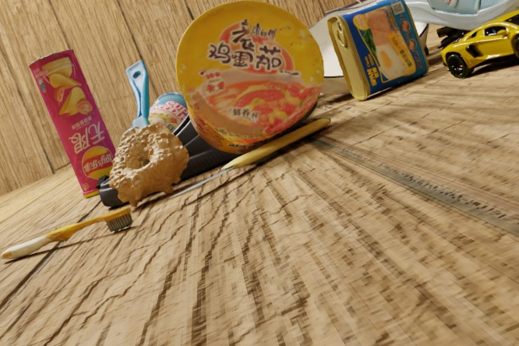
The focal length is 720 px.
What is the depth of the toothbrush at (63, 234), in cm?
63.0
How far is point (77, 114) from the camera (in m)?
1.01
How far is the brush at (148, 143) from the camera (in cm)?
77.0
